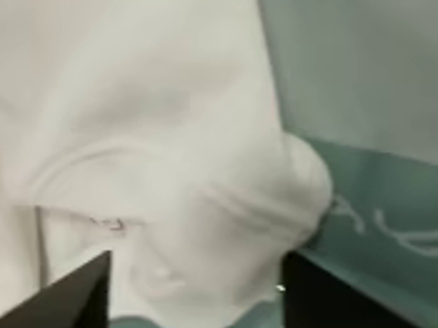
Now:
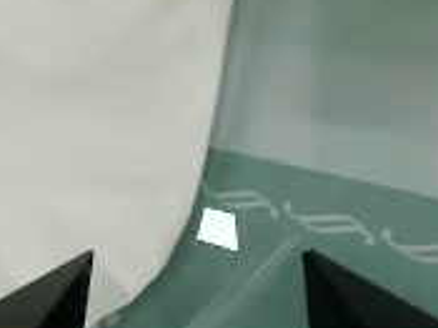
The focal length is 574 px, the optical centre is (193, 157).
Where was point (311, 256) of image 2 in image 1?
on the gripper
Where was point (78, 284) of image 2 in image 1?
on the gripper
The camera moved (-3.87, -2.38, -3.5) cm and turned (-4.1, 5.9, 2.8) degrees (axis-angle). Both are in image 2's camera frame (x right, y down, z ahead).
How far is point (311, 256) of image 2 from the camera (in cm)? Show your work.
Same point in image 1: it moves with the camera, so can't triangulate
Depth: about 18.9 cm
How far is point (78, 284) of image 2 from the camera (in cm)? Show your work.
Same point in image 1: it moves with the camera, so can't triangulate
Depth: about 17.5 cm
